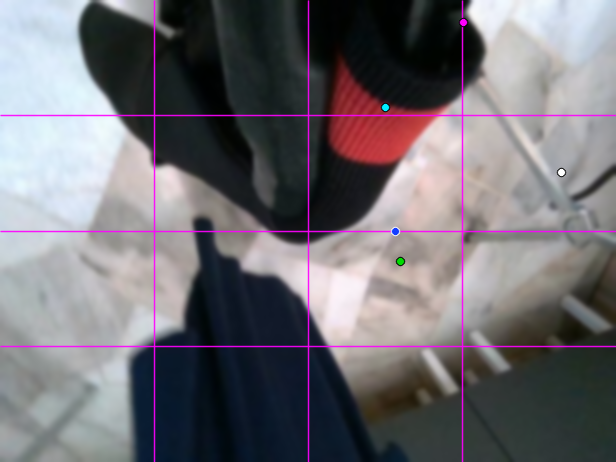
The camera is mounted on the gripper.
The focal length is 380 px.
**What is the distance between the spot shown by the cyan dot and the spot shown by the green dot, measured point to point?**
~96.4 cm

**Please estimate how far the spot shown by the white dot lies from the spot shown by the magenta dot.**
~116.3 cm

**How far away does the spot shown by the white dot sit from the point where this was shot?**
~102.2 cm

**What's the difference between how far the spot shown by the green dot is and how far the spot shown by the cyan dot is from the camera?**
~93.3 cm

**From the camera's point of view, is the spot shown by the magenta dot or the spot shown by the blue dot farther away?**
the spot shown by the blue dot

